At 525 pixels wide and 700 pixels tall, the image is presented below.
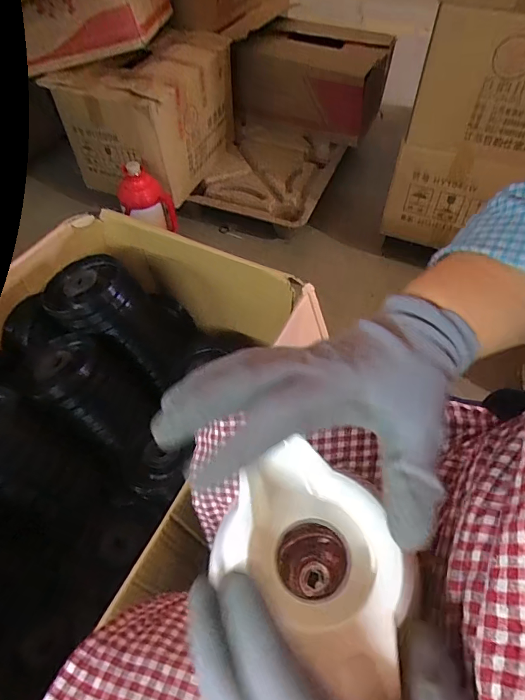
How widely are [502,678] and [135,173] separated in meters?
1.54

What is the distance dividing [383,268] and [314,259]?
1.032ft

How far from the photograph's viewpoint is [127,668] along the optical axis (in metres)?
0.29

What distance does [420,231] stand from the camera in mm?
1631

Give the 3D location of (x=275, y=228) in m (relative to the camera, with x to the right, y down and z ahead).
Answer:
(0.054, -0.502, 1.780)

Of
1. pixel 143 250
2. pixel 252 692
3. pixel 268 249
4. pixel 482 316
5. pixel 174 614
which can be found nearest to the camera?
pixel 252 692

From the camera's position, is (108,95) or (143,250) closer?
(143,250)

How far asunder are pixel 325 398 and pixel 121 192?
58.51 inches

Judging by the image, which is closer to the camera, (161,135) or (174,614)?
(174,614)

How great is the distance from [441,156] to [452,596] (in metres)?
1.57

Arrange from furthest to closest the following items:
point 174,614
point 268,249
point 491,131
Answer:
1. point 268,249
2. point 491,131
3. point 174,614

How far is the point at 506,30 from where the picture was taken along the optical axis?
4.668 ft

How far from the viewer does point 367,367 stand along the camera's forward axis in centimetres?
22.2

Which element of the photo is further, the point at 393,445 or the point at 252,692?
the point at 393,445

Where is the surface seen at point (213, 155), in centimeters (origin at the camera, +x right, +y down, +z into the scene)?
(-21.3, -84.7, 187.1)

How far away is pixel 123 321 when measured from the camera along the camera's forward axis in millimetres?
776

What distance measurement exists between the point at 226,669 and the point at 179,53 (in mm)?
1855

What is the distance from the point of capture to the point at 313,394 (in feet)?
0.68

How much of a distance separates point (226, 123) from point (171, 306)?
4.350 feet

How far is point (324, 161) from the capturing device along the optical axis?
7.175 ft

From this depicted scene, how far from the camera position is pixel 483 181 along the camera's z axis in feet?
5.07

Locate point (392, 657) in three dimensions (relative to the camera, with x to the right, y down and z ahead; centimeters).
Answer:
(5.8, 13.8, 19.3)

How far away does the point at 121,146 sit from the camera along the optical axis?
1.51m
